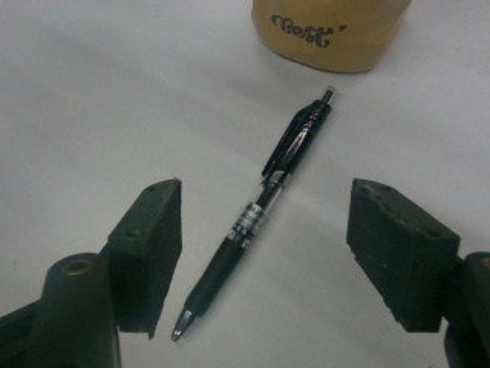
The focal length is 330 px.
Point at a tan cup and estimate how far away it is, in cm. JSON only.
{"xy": [331, 34], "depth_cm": 15.6}
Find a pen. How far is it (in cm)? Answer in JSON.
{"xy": [307, 123], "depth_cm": 17.2}
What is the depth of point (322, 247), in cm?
15.8
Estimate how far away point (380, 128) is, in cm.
17.0
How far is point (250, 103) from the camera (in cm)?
19.5
